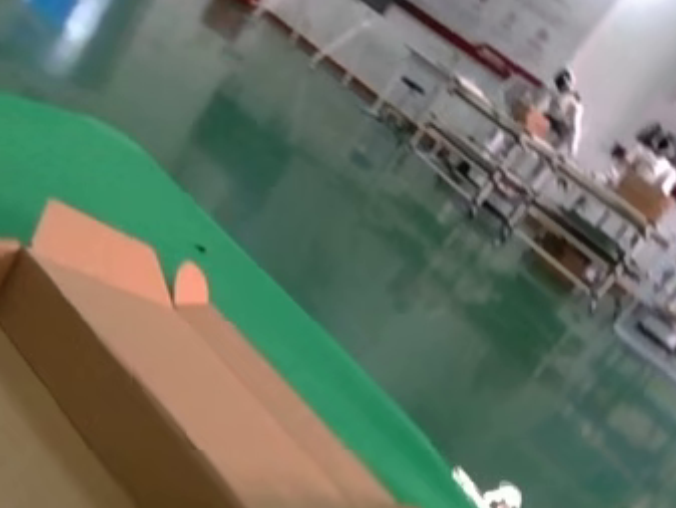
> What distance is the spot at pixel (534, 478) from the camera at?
Around 218.6 cm.
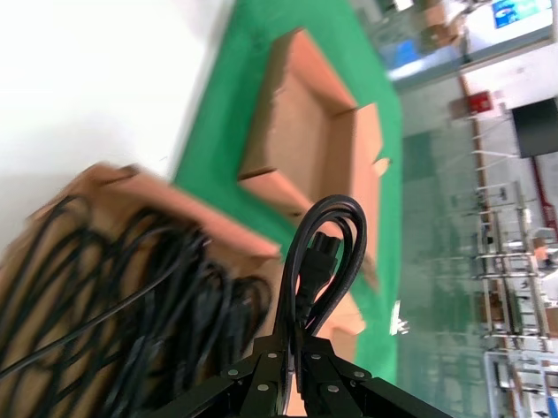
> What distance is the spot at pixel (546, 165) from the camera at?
Around 432.8 cm.
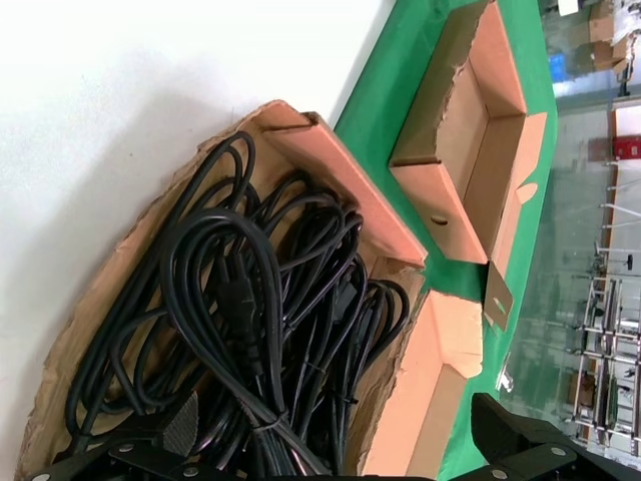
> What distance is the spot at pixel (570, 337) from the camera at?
Around 374.0 cm.
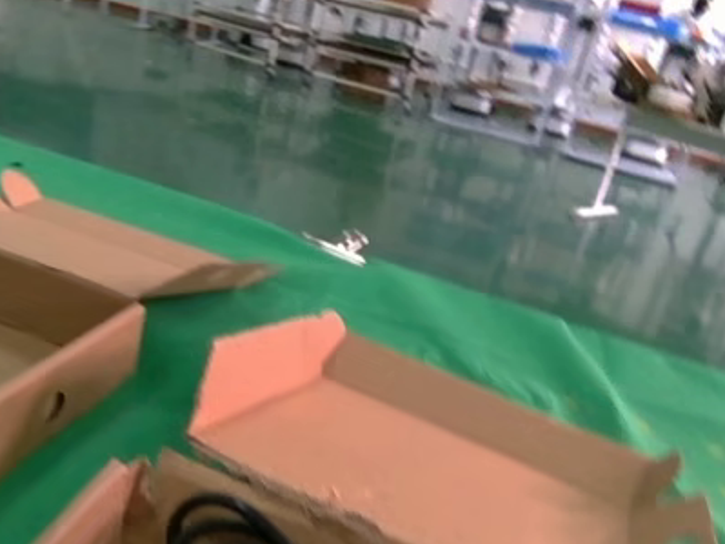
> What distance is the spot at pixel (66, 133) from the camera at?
Around 293.6 cm.
